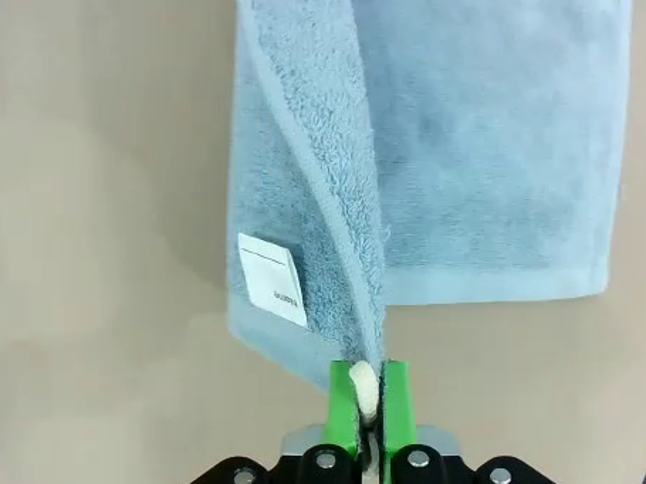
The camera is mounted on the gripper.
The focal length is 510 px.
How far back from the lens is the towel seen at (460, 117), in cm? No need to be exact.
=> roughly 24 centimeters
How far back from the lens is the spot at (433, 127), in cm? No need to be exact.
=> roughly 24 centimeters
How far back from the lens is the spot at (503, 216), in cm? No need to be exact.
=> roughly 26 centimeters
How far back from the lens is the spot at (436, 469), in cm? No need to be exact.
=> roughly 10 centimeters
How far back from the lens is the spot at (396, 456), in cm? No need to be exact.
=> roughly 11 centimeters
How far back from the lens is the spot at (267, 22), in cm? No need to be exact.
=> roughly 14 centimeters
